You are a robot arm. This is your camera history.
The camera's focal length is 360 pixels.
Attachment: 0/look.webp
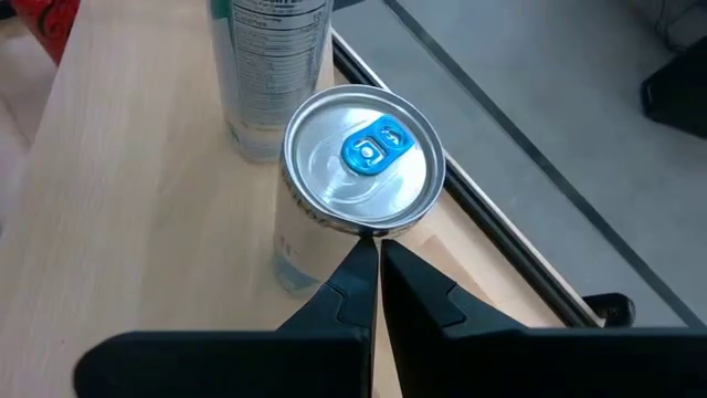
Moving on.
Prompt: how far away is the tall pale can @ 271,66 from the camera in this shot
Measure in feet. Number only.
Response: 0.5

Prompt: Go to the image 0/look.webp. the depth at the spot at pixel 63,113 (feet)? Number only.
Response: 0.8

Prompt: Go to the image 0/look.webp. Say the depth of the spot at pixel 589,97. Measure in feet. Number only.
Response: 6.0

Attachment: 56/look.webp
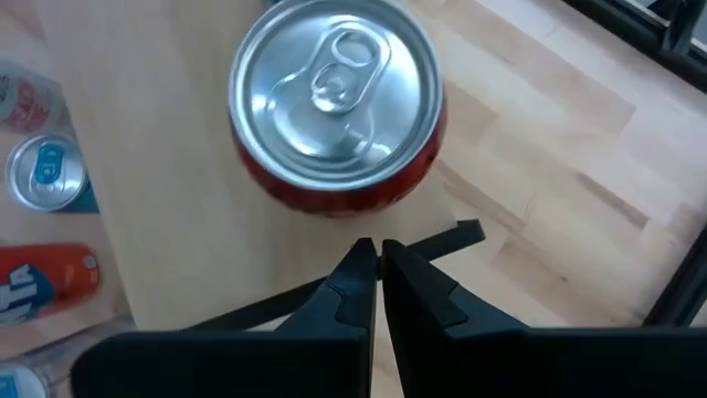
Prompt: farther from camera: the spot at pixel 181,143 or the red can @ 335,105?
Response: spot at pixel 181,143

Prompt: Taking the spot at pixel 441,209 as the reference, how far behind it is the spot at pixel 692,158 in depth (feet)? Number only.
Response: 0.5

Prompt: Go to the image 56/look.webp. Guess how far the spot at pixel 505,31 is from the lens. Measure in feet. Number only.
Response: 1.2

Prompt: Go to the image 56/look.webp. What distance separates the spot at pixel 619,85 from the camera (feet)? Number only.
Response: 1.2

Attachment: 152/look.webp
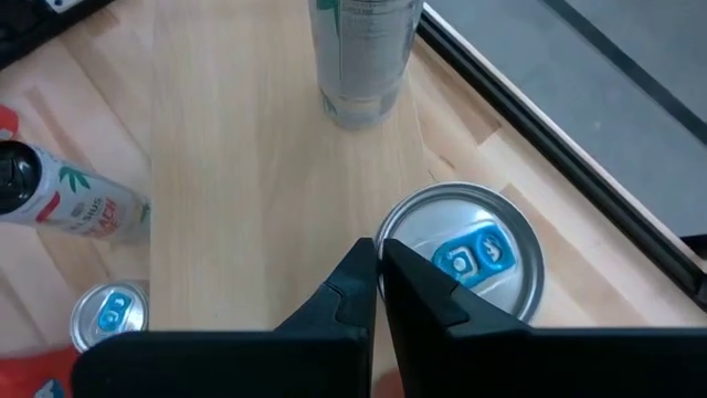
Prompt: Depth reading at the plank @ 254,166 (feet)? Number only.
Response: 0.8

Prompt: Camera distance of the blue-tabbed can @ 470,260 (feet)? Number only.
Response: 0.4

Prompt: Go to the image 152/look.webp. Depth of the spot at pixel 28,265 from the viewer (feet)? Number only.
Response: 1.2

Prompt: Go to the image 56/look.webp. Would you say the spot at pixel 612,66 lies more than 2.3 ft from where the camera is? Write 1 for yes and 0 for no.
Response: 0

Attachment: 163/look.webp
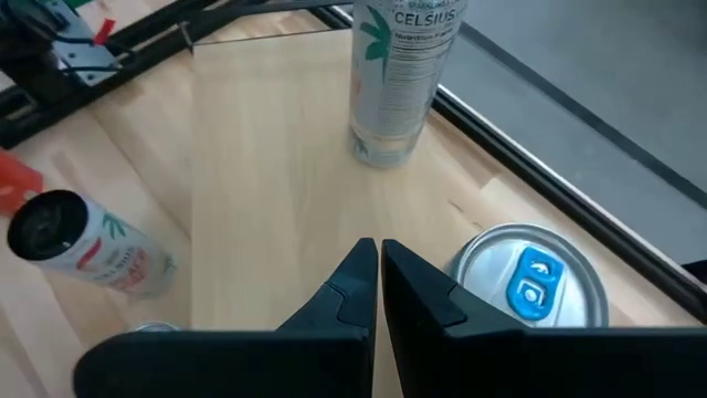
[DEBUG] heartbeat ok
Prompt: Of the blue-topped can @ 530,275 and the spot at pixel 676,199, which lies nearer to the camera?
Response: blue-topped can @ 530,275

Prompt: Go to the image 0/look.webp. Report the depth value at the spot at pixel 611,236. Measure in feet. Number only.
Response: 5.0

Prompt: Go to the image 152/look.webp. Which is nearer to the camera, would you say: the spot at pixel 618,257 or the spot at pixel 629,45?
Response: spot at pixel 618,257

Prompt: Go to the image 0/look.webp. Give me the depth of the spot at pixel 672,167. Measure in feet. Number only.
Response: 5.8

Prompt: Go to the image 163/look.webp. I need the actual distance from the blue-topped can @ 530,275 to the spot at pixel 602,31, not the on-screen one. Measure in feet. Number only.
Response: 7.3

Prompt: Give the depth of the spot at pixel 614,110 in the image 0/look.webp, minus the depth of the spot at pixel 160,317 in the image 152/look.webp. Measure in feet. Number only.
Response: 5.3

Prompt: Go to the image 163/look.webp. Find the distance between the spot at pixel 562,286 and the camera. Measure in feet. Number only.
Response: 0.4

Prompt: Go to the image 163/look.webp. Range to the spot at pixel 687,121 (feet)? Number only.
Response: 5.1

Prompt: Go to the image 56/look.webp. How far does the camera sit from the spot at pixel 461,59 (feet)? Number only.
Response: 1.2

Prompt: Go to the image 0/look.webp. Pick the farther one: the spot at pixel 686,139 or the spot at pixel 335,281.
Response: spot at pixel 686,139

